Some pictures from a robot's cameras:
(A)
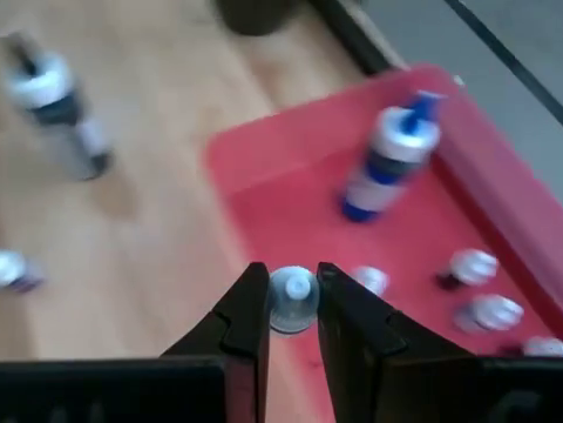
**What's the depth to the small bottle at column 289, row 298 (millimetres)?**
99

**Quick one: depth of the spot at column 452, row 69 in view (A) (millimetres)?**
1522

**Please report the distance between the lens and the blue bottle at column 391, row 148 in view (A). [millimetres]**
212

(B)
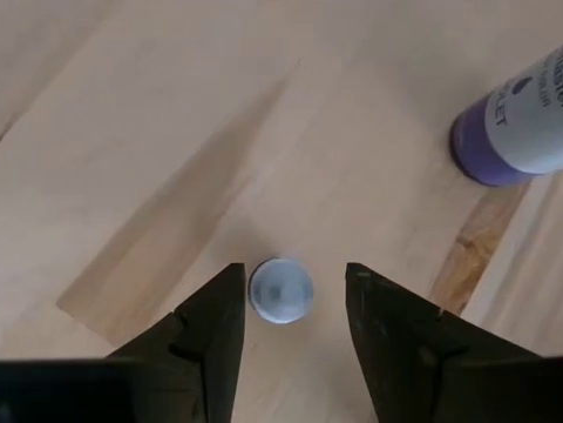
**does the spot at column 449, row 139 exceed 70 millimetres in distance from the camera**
yes

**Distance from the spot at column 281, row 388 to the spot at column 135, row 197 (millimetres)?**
85

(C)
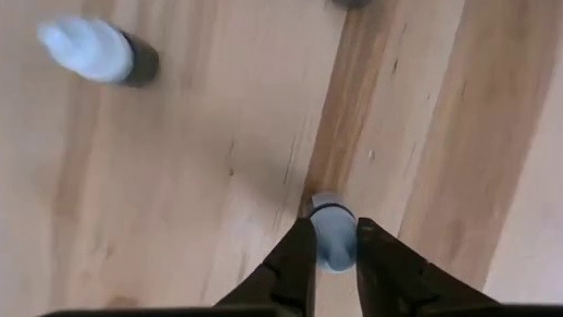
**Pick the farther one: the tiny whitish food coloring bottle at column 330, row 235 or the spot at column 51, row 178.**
spot at column 51, row 178

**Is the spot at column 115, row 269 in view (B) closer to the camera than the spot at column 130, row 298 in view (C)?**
yes

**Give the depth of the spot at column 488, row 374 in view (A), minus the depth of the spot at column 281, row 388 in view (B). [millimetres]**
-95

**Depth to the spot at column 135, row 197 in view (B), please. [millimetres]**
135

